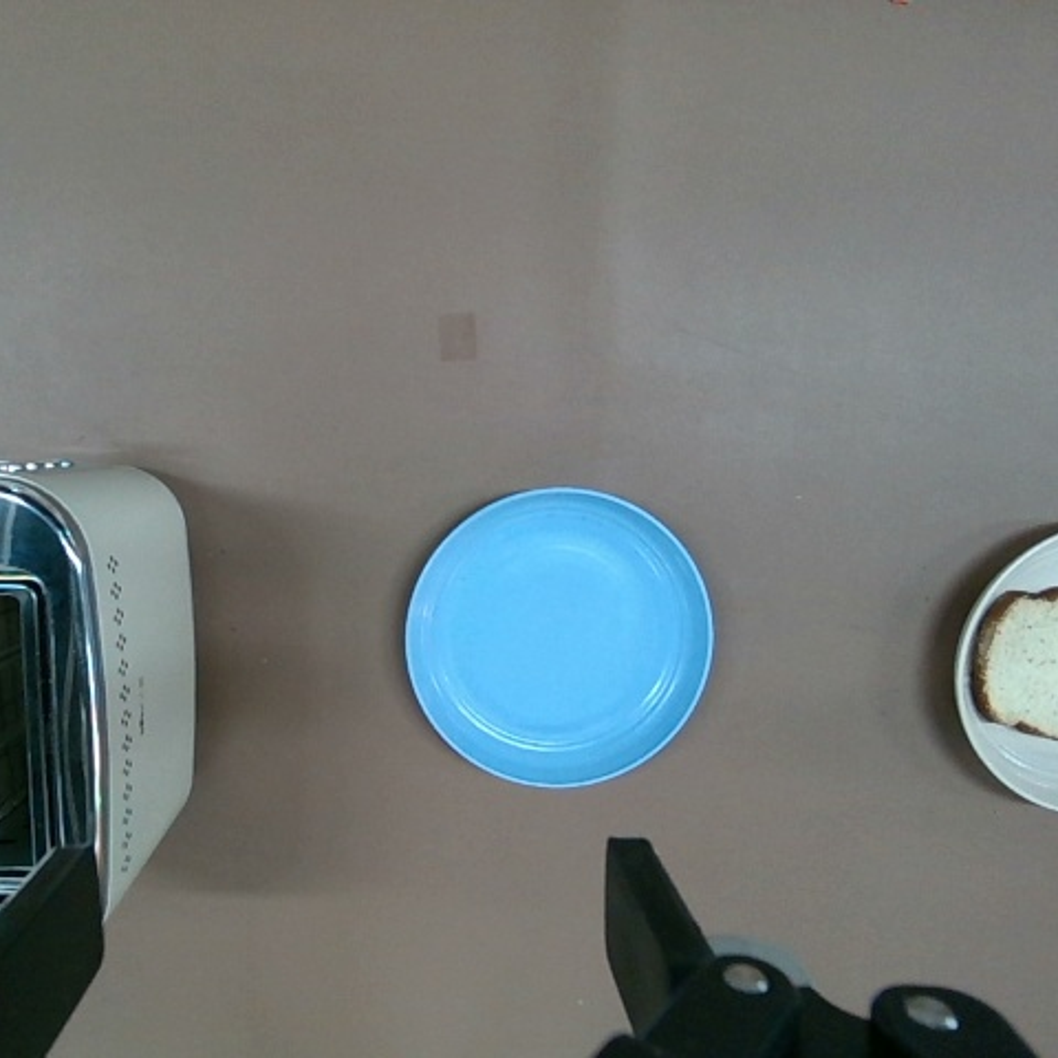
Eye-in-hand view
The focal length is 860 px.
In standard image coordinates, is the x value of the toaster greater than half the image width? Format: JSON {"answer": "no"}
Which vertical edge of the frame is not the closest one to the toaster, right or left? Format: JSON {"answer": "right"}
